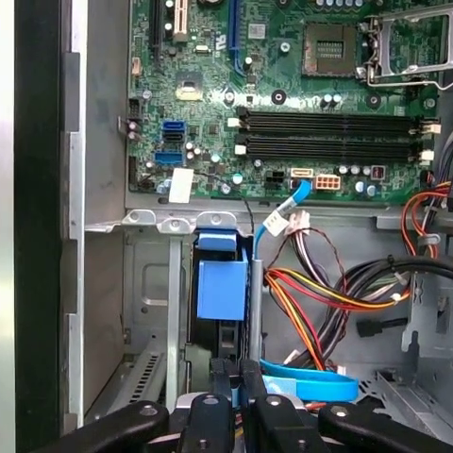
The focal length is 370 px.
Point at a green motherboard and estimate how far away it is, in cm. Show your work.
Position in the image: (246, 98)
Endpoints: (129, 93), (435, 102)
Apparent span = sqrt((435 - 129)^2 + (102 - 93)^2) = 306 px
Actual span: about 24.1 cm
Distance from the camera = focal length * actual span / apparent span = 370 * 24.1 / 306 = 29.1 cm
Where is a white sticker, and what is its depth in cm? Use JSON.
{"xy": [179, 193], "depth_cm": 24.0}
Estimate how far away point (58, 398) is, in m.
0.155
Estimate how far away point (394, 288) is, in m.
0.275
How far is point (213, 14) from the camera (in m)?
0.293
